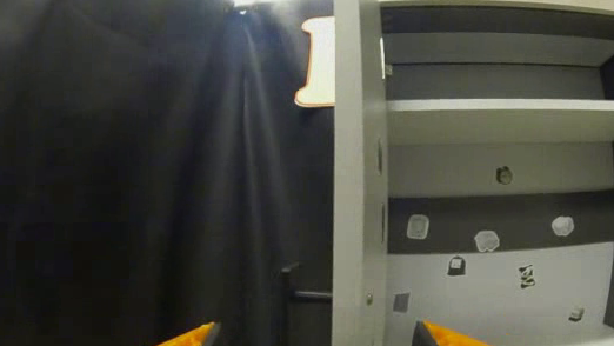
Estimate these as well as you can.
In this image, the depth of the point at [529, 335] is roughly 20.5 inches.
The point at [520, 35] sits 18.4 inches from the camera.
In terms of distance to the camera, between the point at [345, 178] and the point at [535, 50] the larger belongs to the point at [535, 50].
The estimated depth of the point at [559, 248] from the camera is 20.8 inches.
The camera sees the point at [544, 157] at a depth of 21.8 inches.
